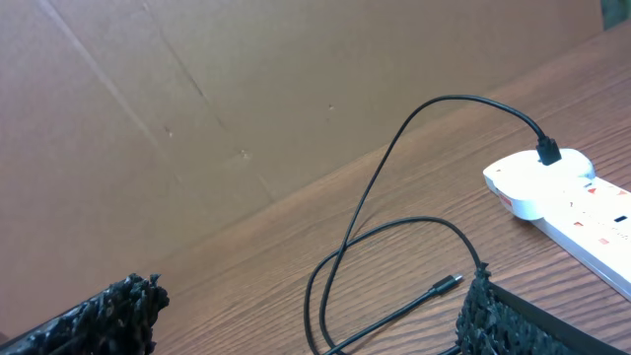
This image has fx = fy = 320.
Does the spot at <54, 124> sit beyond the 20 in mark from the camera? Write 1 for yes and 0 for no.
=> 1
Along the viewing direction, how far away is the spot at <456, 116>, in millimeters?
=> 563
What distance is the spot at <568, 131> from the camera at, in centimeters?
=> 38.4
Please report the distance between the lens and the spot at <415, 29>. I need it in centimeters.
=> 54.5
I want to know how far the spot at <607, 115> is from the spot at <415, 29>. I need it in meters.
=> 0.303
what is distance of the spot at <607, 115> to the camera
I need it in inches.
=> 14.6
